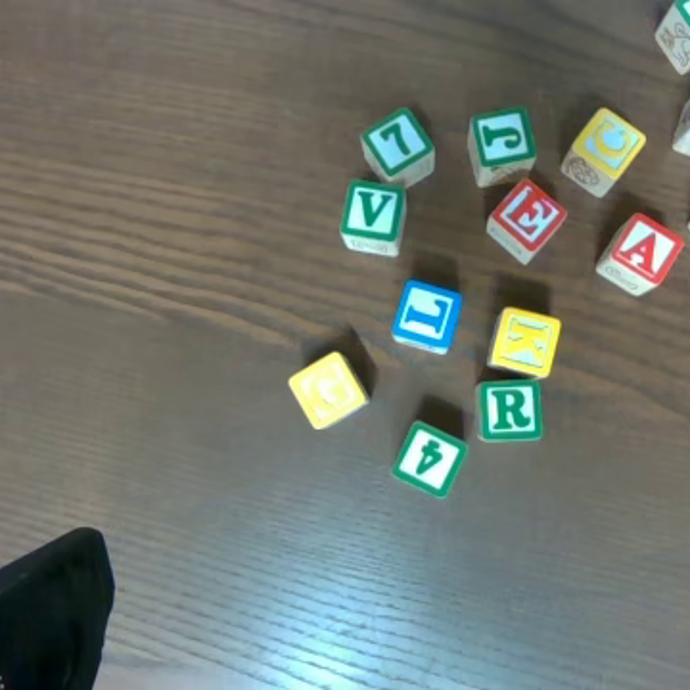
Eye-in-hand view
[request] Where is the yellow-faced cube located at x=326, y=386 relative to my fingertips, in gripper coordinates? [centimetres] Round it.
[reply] Left: 4 cm, down: 9 cm, forward: 21 cm.
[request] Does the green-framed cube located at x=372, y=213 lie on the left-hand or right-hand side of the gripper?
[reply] Left.
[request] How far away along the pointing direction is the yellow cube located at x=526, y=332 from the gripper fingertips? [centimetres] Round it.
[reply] Approximately 22 cm.
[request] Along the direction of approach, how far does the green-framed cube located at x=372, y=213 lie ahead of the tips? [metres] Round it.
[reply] Approximately 0.25 m.
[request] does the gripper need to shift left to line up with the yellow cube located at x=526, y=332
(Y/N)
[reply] N.
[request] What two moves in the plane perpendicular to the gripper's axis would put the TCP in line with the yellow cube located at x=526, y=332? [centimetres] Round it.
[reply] Right: 6 cm, down: 6 cm.
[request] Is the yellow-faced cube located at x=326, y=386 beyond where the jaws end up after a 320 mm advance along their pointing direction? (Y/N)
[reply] N.
